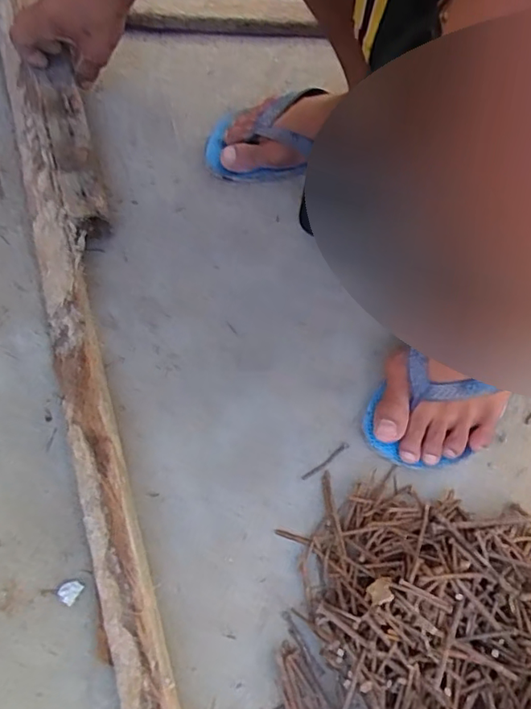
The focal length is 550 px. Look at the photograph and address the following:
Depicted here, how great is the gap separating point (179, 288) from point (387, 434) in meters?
0.239

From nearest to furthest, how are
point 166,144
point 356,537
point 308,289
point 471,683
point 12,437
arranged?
point 471,683 < point 356,537 < point 12,437 < point 308,289 < point 166,144

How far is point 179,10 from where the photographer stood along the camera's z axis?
0.675m

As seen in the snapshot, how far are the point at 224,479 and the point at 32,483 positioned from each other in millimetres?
164

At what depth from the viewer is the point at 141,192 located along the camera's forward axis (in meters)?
0.585

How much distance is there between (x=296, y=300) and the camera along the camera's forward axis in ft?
1.742

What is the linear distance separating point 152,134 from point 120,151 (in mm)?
42

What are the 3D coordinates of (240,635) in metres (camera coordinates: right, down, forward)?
(-0.019, 0.213, 0.414)

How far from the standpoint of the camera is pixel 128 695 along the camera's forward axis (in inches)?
14.70

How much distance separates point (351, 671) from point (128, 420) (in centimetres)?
26.4

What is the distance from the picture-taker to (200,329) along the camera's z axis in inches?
20.32

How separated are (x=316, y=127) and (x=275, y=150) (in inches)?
2.13

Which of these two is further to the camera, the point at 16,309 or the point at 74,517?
the point at 16,309

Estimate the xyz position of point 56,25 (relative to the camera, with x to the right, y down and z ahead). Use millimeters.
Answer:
(-218, -343, 569)

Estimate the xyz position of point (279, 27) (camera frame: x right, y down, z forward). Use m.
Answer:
(0.017, -0.405, 0.677)

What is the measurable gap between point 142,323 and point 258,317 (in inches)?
4.34

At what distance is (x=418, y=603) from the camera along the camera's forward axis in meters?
0.377

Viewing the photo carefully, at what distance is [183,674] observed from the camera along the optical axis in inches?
15.80

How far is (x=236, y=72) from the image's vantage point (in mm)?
660

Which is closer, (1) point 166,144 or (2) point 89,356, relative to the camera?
(2) point 89,356

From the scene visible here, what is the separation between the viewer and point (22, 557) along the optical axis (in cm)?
44.1

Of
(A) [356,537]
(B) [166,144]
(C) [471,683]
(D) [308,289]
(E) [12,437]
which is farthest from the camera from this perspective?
(B) [166,144]
